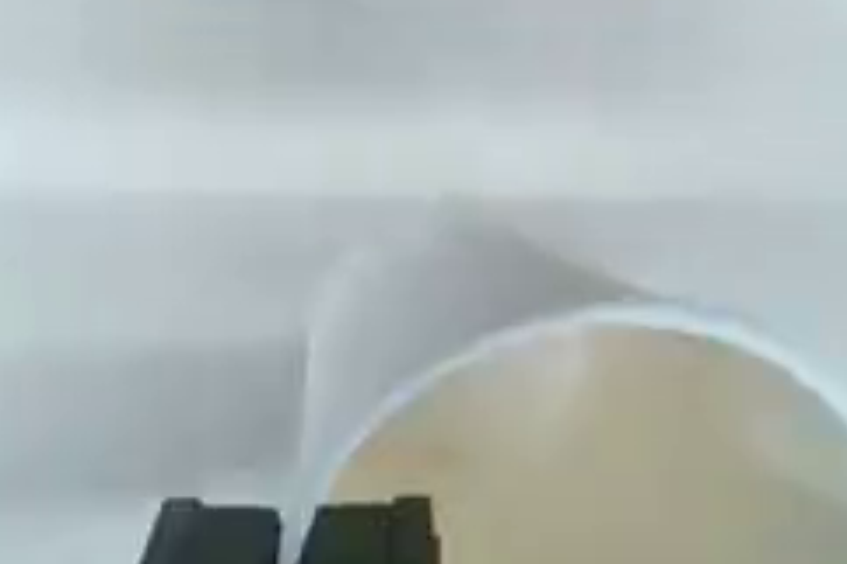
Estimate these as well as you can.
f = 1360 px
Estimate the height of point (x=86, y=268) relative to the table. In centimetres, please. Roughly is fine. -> Around 0 centimeters
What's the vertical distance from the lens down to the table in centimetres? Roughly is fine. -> Around 25 centimeters
